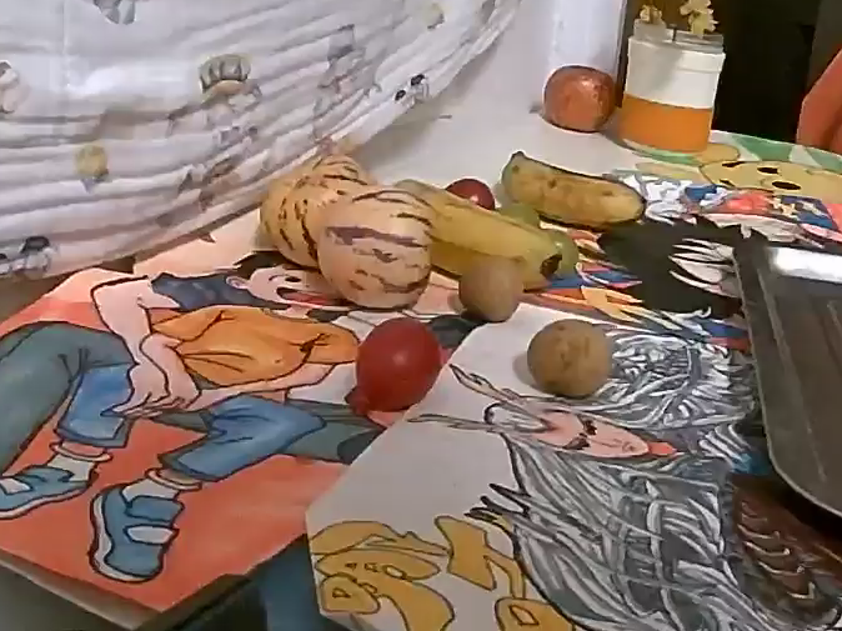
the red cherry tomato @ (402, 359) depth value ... 0.299 m
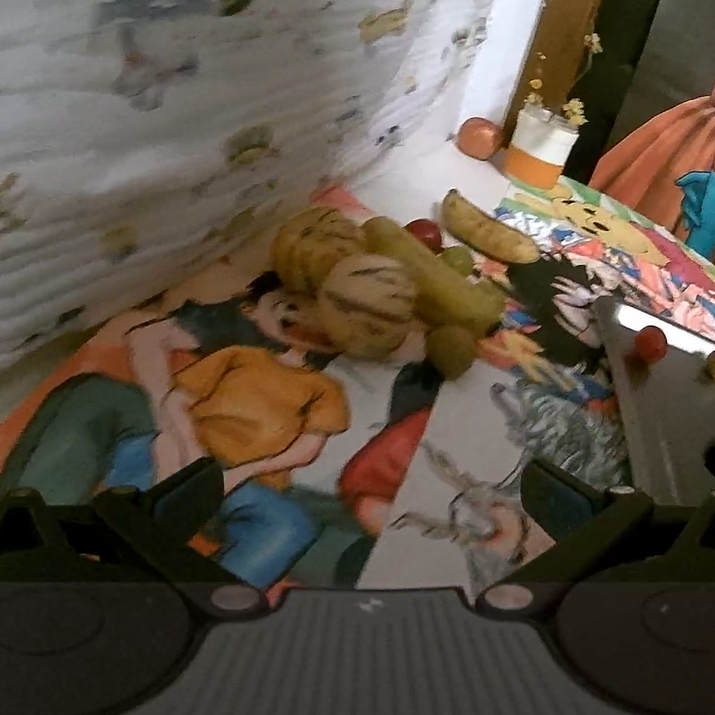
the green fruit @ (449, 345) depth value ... 0.238 m
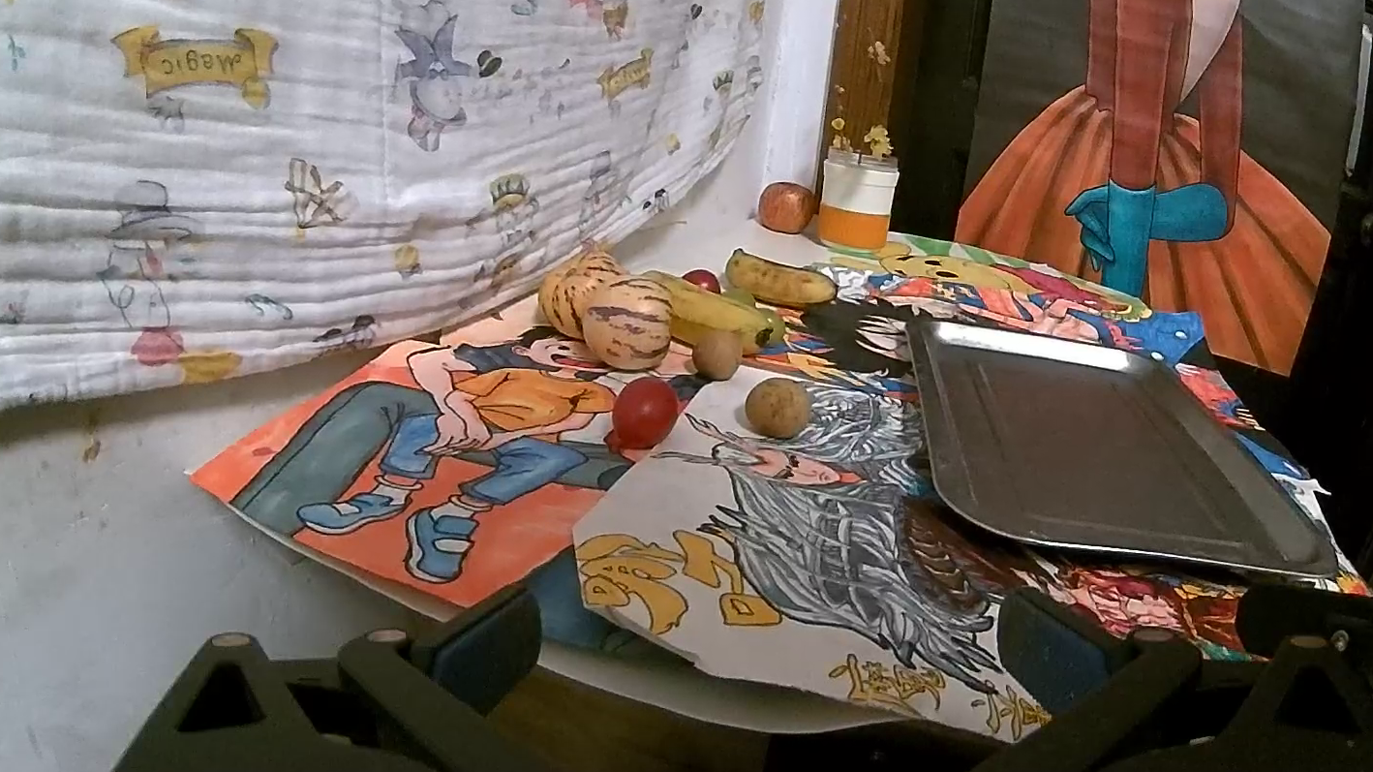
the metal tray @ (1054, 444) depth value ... 0.366 m
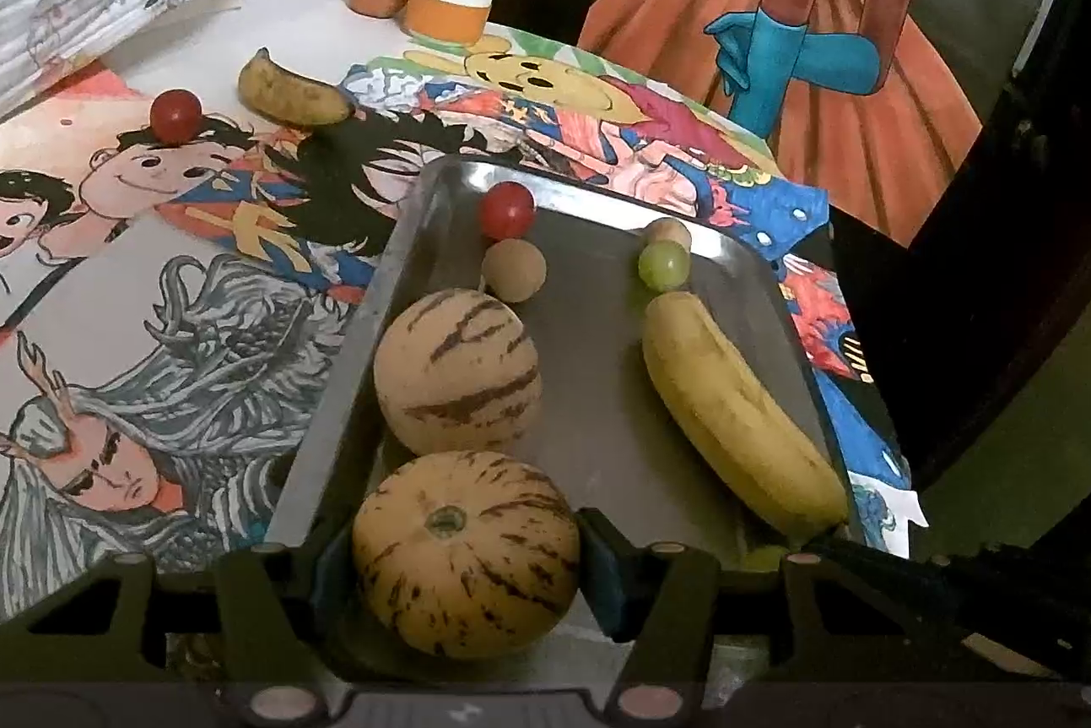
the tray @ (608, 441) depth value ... 0.225 m
